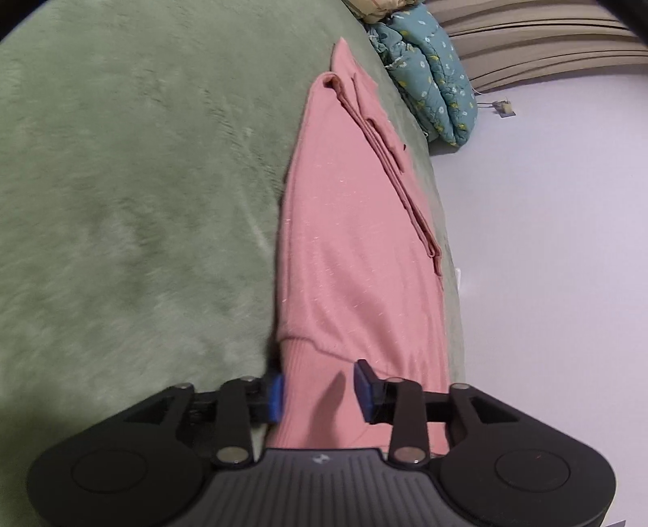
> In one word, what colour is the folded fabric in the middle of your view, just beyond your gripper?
Pink
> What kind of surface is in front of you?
It is a soft, green, plush cover, like one spread over a bed.
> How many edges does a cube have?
Twelve edges
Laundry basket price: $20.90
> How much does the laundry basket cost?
$20.90
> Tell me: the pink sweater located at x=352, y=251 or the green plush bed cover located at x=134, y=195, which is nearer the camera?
The green plush bed cover.
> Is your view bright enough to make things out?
Yes, the light is soft but things are clear enough to make out.
